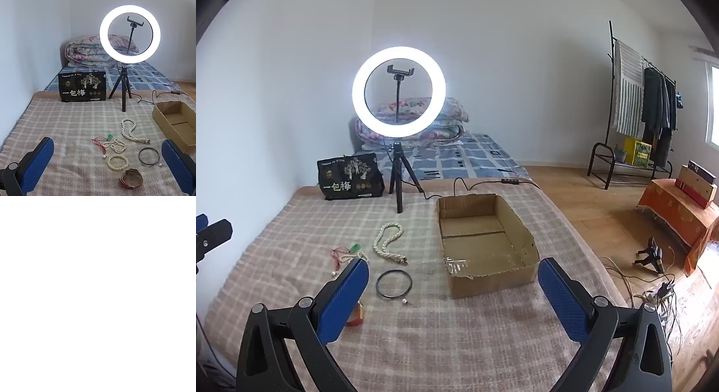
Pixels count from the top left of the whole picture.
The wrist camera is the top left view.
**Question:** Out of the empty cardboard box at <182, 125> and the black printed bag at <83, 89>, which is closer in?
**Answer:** I'd say the empty cardboard box.

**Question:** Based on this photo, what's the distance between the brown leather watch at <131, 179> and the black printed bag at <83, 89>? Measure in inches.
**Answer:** Around 17.9 inches.

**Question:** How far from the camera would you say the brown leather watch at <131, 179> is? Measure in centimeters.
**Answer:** I'd say 29.8 centimeters.

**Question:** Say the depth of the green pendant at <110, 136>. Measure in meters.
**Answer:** 0.441 meters, roughly.

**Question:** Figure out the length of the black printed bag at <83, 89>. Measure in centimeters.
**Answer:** About 23.3 centimeters, I think.

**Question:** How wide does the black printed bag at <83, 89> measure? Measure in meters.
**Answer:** About 0.145 meters.

